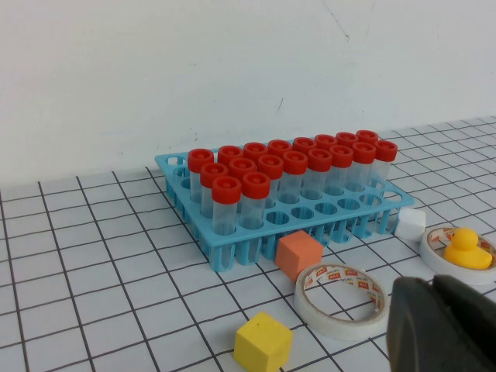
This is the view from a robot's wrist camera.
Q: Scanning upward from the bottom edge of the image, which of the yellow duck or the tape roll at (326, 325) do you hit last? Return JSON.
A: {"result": "the yellow duck"}
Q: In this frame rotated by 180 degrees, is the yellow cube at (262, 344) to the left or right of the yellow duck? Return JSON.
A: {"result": "right"}
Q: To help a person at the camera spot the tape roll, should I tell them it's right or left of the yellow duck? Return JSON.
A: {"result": "left"}
